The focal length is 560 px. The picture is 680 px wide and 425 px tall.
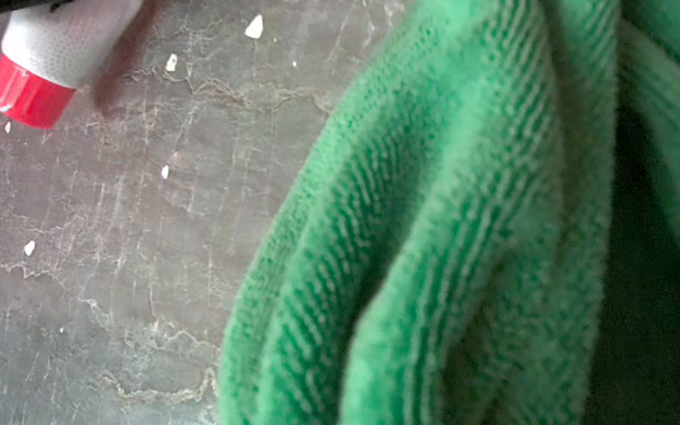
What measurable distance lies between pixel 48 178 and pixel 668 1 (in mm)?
277

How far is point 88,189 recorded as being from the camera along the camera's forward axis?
260 millimetres

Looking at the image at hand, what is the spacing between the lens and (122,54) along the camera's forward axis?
262mm

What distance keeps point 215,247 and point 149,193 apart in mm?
48

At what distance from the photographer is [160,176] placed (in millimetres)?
227

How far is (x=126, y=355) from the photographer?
0.725 ft

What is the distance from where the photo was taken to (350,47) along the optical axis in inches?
6.83

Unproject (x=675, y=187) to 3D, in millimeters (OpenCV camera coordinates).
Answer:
(55, -4, 85)

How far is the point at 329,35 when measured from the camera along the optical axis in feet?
0.59

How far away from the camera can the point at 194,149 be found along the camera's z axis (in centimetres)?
21.6

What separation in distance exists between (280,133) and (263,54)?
31 mm

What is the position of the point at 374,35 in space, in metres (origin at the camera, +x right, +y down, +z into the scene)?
(0.011, -0.051, 0.168)

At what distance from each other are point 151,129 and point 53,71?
55mm

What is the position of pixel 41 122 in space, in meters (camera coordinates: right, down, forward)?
(-0.134, -0.039, 0.269)

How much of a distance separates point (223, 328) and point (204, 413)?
25 millimetres

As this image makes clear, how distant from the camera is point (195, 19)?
0.23 metres

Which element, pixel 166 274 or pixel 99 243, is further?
pixel 99 243

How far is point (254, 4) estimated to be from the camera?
208mm

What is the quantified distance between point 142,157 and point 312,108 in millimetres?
92
